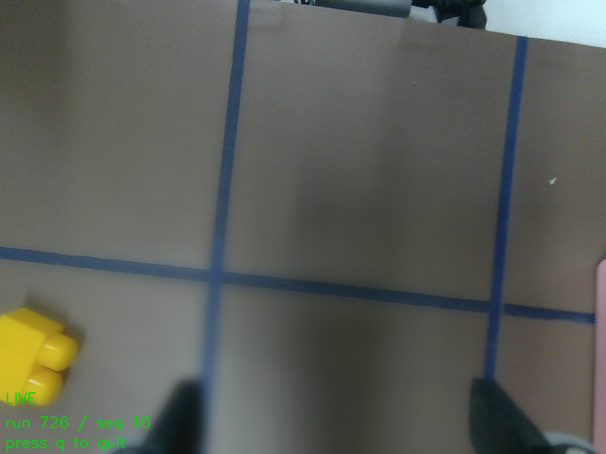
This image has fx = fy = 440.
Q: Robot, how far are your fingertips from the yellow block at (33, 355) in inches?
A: 11.4 inches
